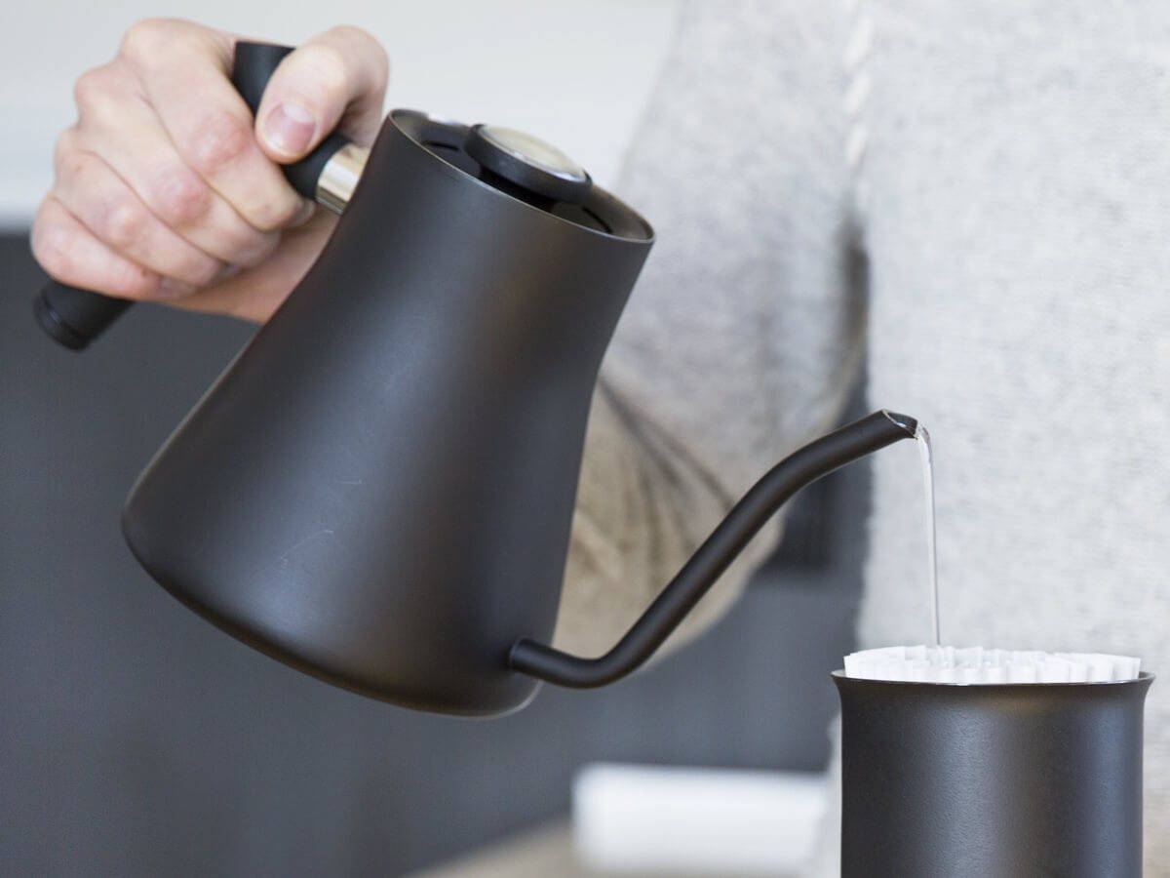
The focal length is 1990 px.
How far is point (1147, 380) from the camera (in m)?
0.747
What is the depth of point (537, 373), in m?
0.582
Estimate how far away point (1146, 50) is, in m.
0.750
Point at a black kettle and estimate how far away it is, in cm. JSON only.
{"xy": [423, 429], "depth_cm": 56.8}
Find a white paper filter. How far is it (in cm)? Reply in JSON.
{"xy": [988, 663], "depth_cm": 49.2}
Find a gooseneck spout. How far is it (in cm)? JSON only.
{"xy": [713, 554], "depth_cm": 53.3}
